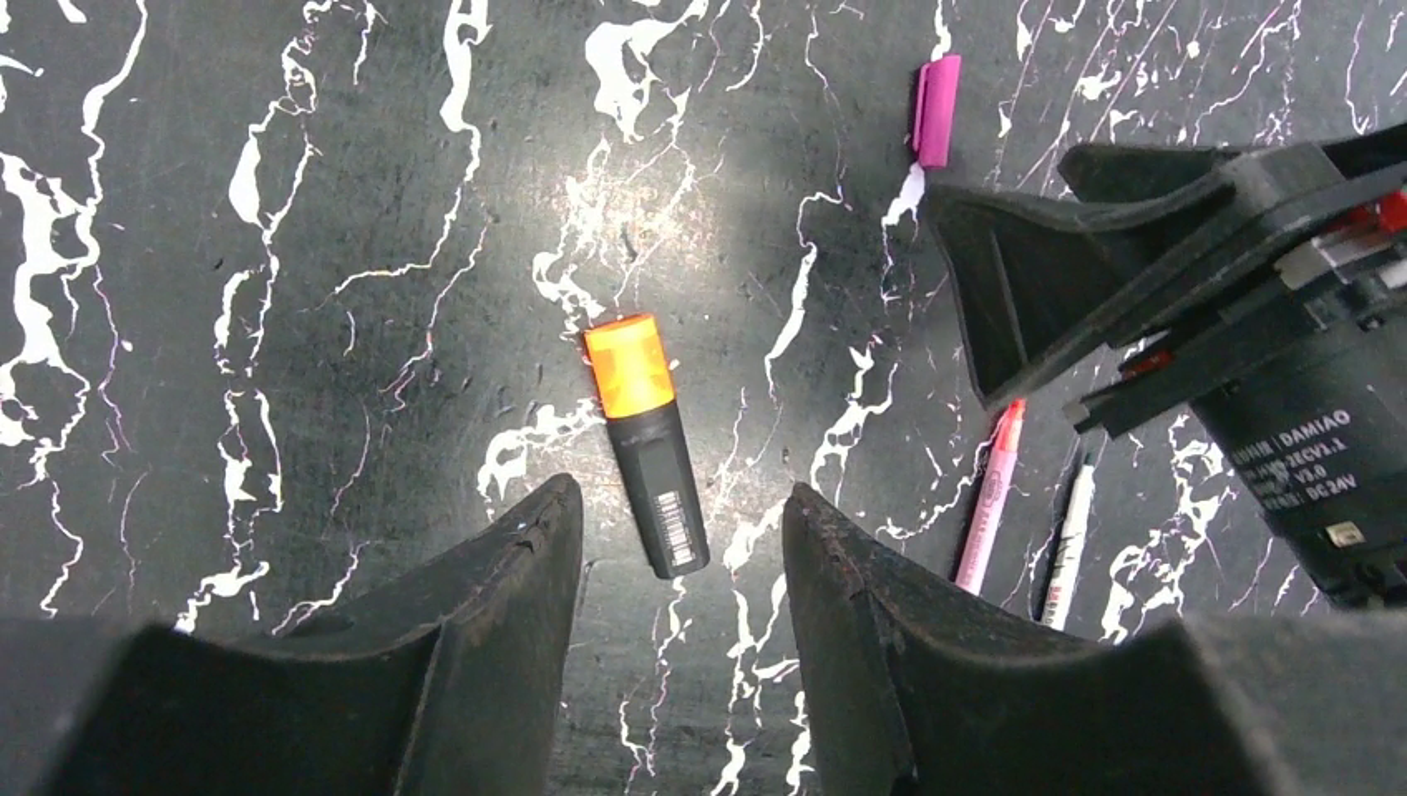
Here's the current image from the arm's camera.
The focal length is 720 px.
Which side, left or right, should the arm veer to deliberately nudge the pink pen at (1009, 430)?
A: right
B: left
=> A
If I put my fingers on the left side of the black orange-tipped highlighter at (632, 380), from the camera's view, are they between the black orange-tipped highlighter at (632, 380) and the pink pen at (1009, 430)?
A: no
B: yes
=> A
